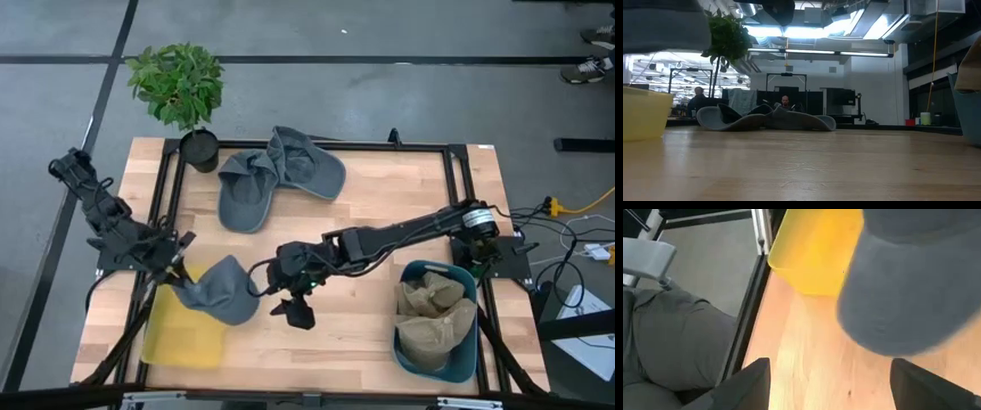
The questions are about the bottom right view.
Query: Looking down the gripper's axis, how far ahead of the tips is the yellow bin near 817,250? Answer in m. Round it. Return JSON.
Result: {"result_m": 0.32}
